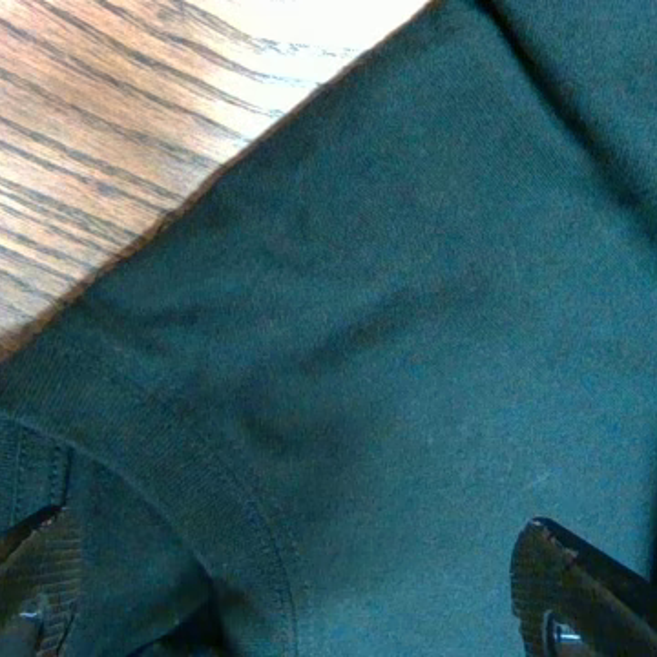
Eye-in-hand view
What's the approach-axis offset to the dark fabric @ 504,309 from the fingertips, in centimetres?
6.7 cm
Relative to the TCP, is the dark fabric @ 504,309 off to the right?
yes
